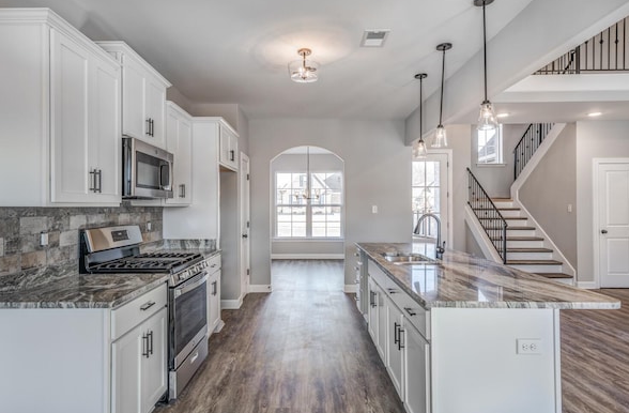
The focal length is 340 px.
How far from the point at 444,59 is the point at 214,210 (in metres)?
2.75

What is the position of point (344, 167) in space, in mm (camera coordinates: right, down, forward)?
(495, -637, 5624)

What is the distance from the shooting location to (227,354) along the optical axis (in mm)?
3182

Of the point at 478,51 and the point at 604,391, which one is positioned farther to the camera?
the point at 478,51

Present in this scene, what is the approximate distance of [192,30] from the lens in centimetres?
271

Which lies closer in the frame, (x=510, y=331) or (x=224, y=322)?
(x=510, y=331)

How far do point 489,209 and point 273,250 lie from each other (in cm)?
510

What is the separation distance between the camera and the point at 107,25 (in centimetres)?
261

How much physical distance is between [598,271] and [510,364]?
515 cm

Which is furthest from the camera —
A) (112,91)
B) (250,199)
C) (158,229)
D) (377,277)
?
(250,199)

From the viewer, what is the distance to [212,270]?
343 centimetres

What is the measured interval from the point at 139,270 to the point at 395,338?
183 centimetres

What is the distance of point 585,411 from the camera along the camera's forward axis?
229cm

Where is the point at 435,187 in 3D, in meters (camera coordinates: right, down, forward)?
(2.48, -0.38, 7.09)

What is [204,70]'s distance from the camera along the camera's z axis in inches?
138

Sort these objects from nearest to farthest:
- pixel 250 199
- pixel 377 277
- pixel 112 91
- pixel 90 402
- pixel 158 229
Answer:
1. pixel 90 402
2. pixel 112 91
3. pixel 377 277
4. pixel 158 229
5. pixel 250 199

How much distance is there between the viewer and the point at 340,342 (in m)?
3.44

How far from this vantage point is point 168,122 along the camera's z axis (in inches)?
121

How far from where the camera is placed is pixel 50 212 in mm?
2134

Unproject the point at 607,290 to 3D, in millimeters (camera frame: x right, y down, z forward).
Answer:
(4541, 1304, 5420)

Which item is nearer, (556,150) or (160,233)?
(160,233)

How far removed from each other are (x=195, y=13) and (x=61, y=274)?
6.57ft

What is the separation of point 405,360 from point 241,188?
11.2 ft
